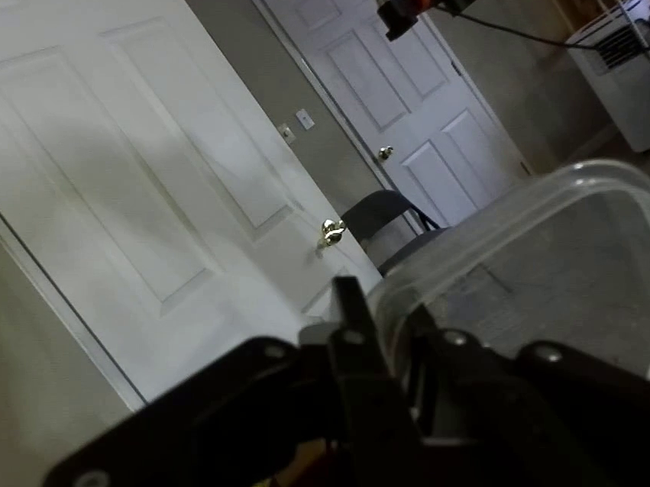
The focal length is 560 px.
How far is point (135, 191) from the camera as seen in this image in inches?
45.84

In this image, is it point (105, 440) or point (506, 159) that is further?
point (506, 159)

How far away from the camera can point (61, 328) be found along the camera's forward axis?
3.052ft

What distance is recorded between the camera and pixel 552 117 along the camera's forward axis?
14.633 feet

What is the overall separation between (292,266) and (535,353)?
131.5cm

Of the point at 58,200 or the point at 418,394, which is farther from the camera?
the point at 58,200

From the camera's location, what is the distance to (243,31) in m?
3.618

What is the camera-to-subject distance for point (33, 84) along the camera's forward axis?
1071mm

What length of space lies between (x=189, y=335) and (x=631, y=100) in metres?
3.692

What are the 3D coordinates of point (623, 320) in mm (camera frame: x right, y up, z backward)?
(93, -24, -186)

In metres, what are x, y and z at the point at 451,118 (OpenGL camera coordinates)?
(0.898, 0.896, -4.161)

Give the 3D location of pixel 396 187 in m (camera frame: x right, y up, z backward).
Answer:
(0.478, 0.385, -3.927)

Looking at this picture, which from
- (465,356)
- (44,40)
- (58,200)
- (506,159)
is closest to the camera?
(465,356)

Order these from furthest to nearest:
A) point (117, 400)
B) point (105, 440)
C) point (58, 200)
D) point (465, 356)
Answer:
point (58, 200) → point (117, 400) → point (465, 356) → point (105, 440)

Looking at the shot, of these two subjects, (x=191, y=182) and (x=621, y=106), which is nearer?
(x=191, y=182)

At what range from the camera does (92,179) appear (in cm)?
109.8

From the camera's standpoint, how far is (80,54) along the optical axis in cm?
118.4

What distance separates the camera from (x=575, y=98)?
4.533 m

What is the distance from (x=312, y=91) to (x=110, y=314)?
297.2cm

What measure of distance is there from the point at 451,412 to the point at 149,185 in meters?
1.170

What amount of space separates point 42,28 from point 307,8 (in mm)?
2931

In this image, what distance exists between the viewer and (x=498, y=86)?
4.325 meters

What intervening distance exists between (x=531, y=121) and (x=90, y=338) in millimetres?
4094
